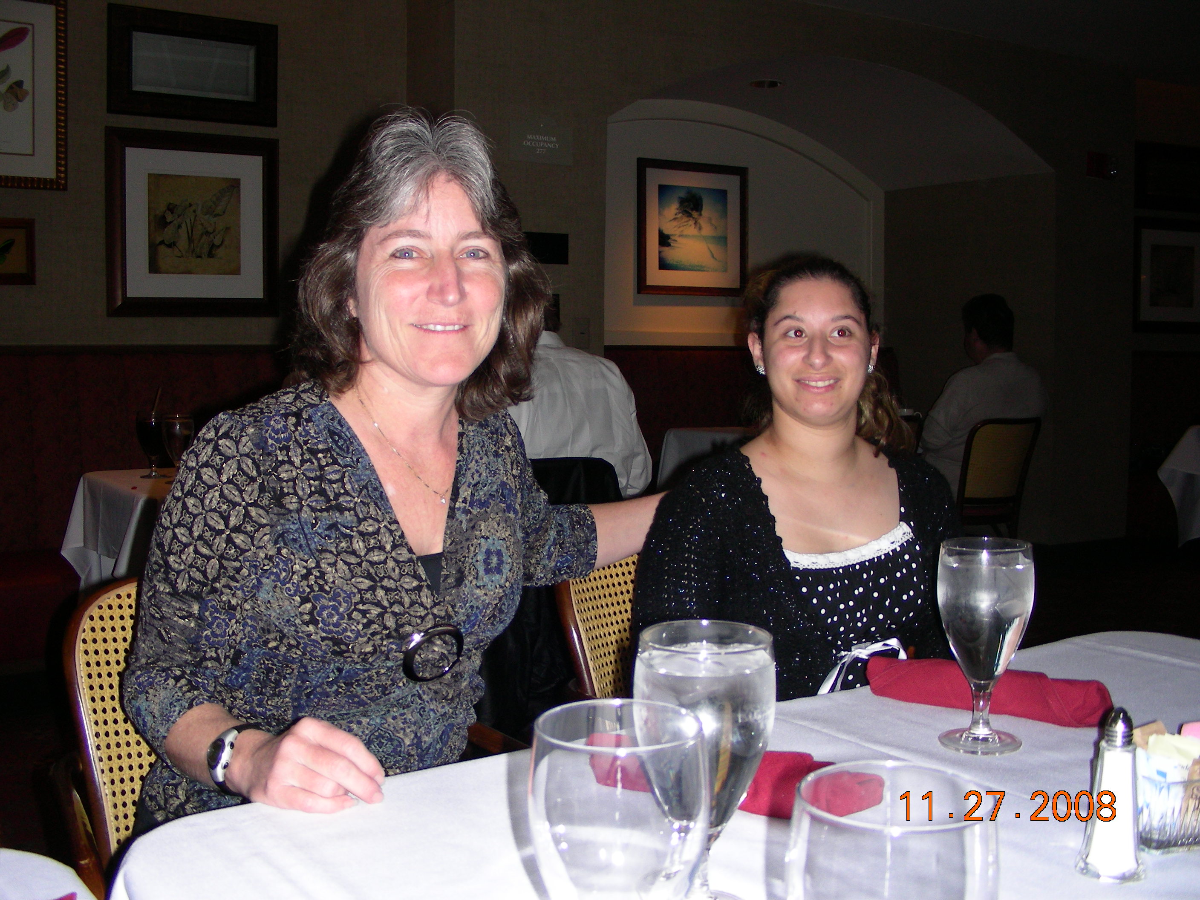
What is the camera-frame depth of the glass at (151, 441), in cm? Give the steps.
Edges: (146, 415), (157, 477)
Physical span parallel to the image plane: about 16.2 cm
Span in the image = sqrt((157 - 146)^2 + (477 - 415)^2) = 63 px
Focal length: about 1320 px
Distance from the camera = focal length * physical span / span in the image = 1320 * 16.2 / 63 = 339.4 cm
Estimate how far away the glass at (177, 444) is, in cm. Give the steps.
Edges: (176, 415), (176, 468)
Physical span parallel to the image plane: about 13.4 cm
Span in the image = 468 - 415 = 53 px
Distance from the camera = focal length * physical span / span in the image = 1320 * 13.4 / 53 = 333.7 cm
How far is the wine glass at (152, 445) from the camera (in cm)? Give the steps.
Edges: (146, 415), (157, 477)
Physical span parallel to the image plane: about 16.2 cm
Span in the image = sqrt((157 - 146)^2 + (477 - 415)^2) = 63 px
Distance from the camera = focal length * physical span / span in the image = 1320 * 16.2 / 63 = 339.4 cm
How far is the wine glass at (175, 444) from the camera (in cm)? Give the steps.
Edges: (176, 415), (176, 467)
Physical span parallel to the image plane: about 13.3 cm
Span in the image = 467 - 415 = 52 px
Distance from the camera = focal length * physical span / span in the image = 1320 * 13.3 / 52 = 337.6 cm
